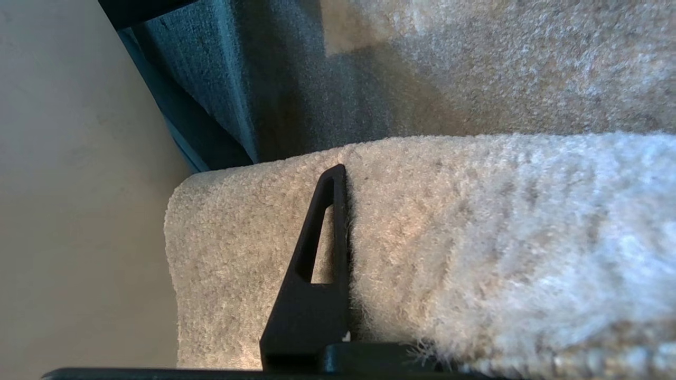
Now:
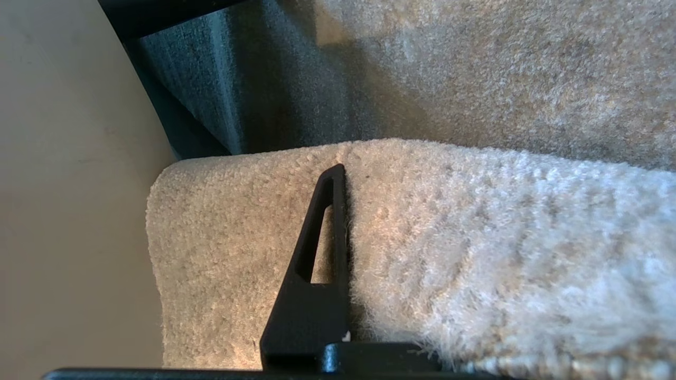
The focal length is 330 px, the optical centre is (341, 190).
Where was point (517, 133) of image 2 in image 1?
[543, 108]
